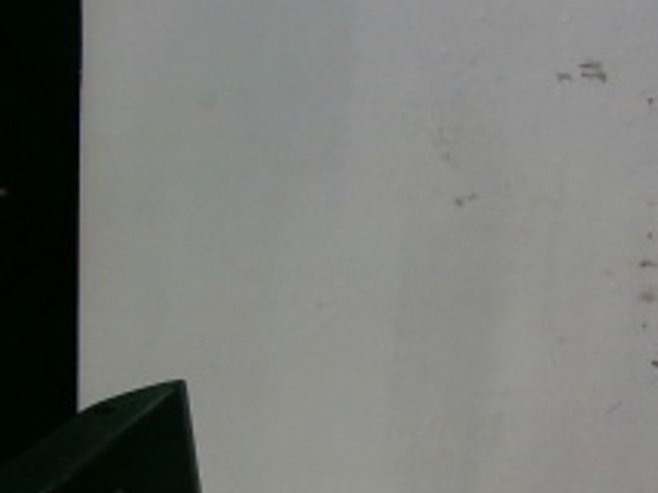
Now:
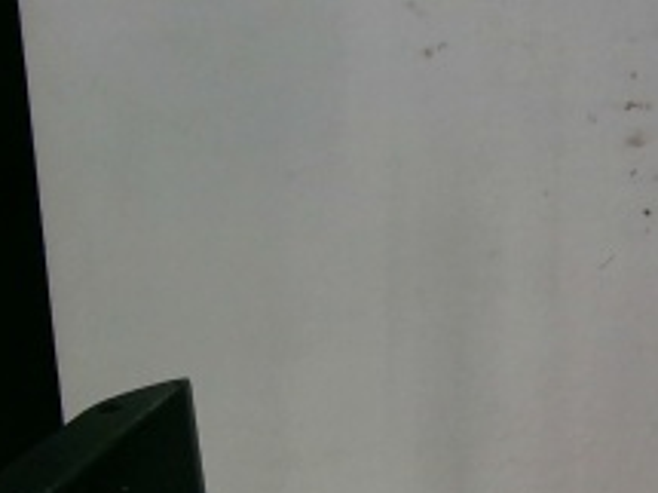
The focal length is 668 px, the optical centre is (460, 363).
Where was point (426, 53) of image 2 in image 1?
[458, 203]
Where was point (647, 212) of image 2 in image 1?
[655, 363]
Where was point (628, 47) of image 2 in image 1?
[646, 210]
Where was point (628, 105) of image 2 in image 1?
[643, 263]
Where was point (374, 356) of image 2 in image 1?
[387, 482]
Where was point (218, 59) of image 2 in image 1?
[262, 195]
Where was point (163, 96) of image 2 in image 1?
[207, 224]
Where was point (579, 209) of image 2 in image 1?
[592, 356]
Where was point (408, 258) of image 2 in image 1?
[426, 391]
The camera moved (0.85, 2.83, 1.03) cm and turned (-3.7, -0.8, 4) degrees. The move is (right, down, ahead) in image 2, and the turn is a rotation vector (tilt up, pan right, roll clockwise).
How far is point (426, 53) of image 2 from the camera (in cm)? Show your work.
In image 1: (458, 203)
Lens distortion: small
Corrected for the turn = (458, 203) rotated by (3.7, 0.8, -4) degrees = (454, 157)
Shift in y = 157 - 53 = 104 px
Pixels from centre = 157 - 363 = -206 px
Depth = (focal length * move down - pixels from centre * move ahead) / shift = (668 * 2.83 - (-206) * 1.03) / 104 = (1890.44 - (-212.18)) / 104 = 2102.62 / 104 = 20.2 cm
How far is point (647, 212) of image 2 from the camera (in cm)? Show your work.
In image 1: (655, 363)
Lens distortion: small
Corrected for the turn = (655, 363) rotated by (3.7, 0.8, -4) degrees = (664, 306)
Shift in y = 306 - 212 = 94 px
Pixels from centre = 306 - 363 = -57 px
Depth = (focal length * move down - pixels from centre * move ahead) / shift = (668 * 2.83 - (-57) * 1.03) / 94 = (1890.44 - (-58.71)) / 94 = 1949.15 / 94 = 20.7 cm
